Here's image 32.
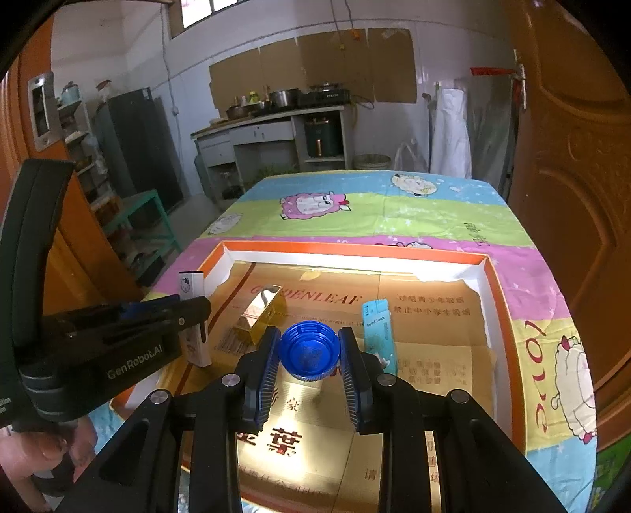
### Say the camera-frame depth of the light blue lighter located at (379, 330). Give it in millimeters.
176 millimetres.

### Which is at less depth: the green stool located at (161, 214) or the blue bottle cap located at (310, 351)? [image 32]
The blue bottle cap.

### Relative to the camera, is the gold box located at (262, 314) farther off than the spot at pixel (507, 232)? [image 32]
No.

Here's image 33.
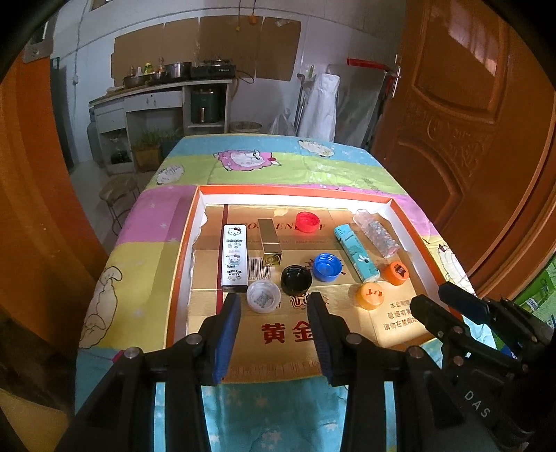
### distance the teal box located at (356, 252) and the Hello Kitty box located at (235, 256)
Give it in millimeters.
136 millimetres.

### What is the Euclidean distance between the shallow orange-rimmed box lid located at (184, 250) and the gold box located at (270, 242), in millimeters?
88 millimetres.

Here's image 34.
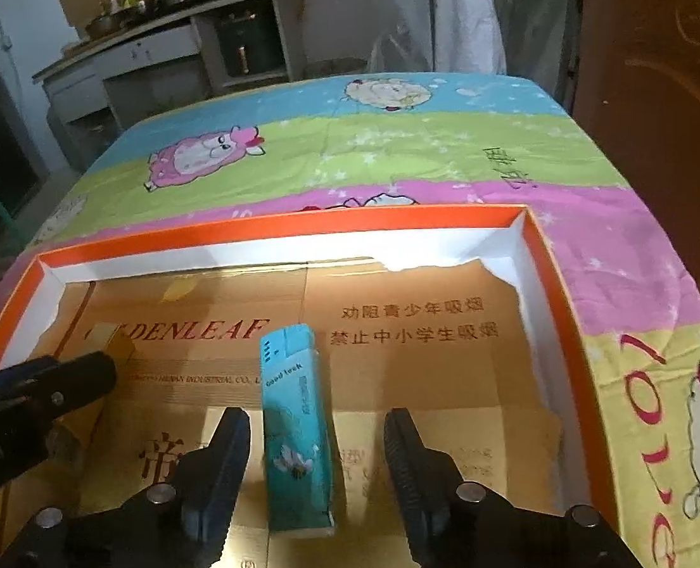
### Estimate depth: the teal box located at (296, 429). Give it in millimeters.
127 millimetres.

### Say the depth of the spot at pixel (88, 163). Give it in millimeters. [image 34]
1648 millimetres.

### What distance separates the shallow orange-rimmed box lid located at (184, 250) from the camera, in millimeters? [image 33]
199 millimetres.

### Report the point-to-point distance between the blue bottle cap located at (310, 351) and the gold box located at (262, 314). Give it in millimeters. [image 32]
95 millimetres.

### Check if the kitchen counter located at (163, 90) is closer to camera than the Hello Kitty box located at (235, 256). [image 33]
No.

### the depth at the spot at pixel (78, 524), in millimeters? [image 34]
57 millimetres.

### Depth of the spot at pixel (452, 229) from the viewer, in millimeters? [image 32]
291 millimetres.

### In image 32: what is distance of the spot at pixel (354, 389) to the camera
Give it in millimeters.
71 millimetres.

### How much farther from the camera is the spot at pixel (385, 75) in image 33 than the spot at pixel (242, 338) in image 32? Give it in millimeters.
557 millimetres.

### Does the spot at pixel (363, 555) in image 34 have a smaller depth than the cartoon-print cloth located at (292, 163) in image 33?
Yes.

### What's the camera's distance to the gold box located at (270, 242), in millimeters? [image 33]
217 millimetres.

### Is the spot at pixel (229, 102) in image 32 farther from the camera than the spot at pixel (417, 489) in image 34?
Yes.

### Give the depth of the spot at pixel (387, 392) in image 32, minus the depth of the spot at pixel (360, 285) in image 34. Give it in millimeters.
-122 millimetres.

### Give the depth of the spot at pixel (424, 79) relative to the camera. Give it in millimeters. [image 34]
402 millimetres.

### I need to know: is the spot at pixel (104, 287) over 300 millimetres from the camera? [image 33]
No.

